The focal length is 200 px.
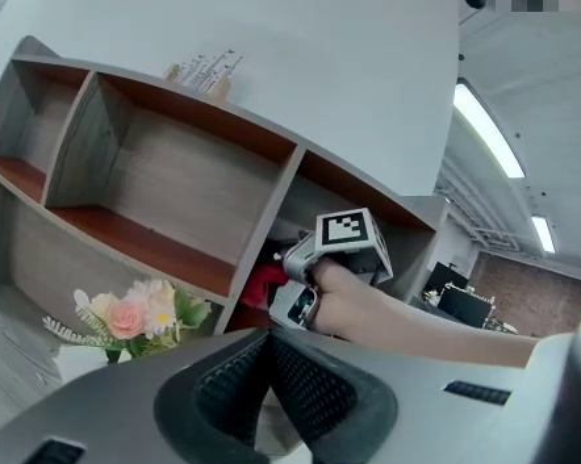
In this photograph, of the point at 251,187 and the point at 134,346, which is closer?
the point at 134,346

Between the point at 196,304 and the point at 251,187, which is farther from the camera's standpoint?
the point at 251,187

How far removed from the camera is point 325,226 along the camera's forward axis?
23.8 cm

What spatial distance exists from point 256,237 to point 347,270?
11.1cm

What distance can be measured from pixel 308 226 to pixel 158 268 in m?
0.26

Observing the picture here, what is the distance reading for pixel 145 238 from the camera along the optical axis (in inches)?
10.58

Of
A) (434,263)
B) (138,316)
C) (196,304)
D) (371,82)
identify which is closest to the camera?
(138,316)

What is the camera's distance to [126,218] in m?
0.30

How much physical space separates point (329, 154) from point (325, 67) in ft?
0.87

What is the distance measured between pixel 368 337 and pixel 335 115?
37.9cm

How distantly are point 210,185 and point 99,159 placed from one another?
20.6 centimetres

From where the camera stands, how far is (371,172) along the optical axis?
38.7 centimetres

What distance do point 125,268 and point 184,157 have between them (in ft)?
0.78

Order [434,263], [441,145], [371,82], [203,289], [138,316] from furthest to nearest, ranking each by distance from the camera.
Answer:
1. [434,263]
2. [441,145]
3. [371,82]
4. [203,289]
5. [138,316]

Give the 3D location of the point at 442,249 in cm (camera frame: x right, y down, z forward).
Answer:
(332.1, 37.7, 379.2)

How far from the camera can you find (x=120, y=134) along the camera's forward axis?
26.4cm

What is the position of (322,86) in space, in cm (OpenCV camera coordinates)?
(6.8, -29.0, 34.1)

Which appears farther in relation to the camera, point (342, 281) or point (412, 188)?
point (412, 188)

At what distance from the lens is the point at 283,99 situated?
0.33m

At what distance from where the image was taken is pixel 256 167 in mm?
339

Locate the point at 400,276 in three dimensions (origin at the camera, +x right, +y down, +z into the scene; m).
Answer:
(0.191, 0.078, 0.320)

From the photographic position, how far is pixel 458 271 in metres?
4.02

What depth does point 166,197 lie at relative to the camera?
314mm
